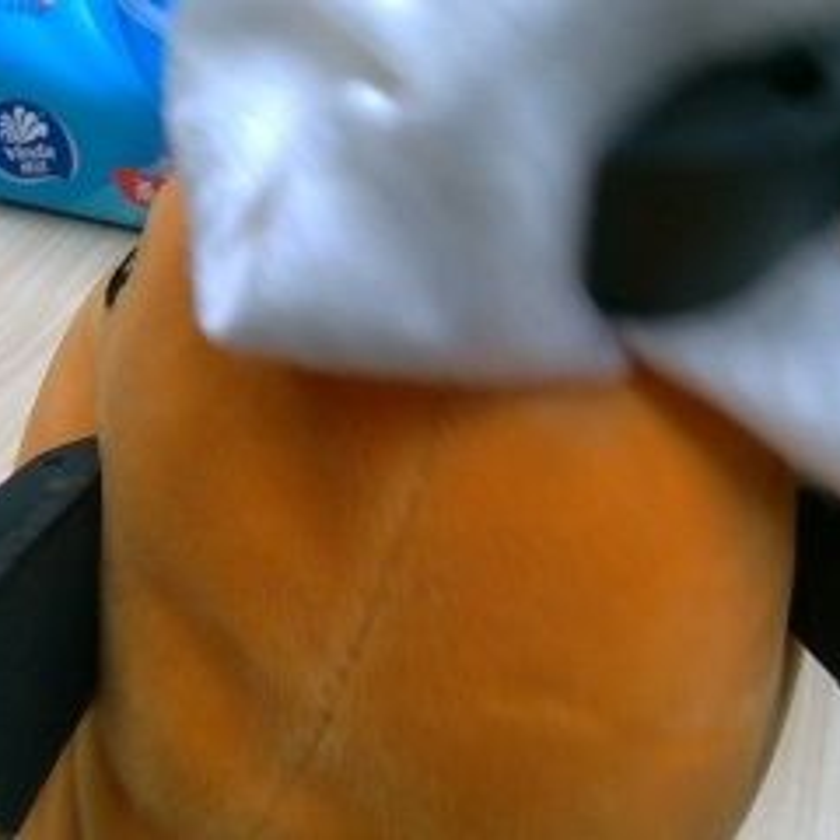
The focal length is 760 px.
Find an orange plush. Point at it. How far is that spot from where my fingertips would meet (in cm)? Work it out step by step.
Where the fingertips would meet: pixel (453, 470), depth ≈ 11.4 cm
Orange plush: pixel (446, 582), depth ≈ 5.9 cm
Ahead = object depth - fingertip depth = 5.9 - 11.4 = -5.5 cm
Right of the fingertips ≈ -0.5 cm
Down from the fingertips ≈ 0.5 cm
Straight-line distance = √(ahead² + right² + down²) = √((-5.5)² + (-0.5)² + 0.5²) = 5.5 cm
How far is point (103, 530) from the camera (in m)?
0.08
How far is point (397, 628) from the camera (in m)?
0.06
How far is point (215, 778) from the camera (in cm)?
6.8
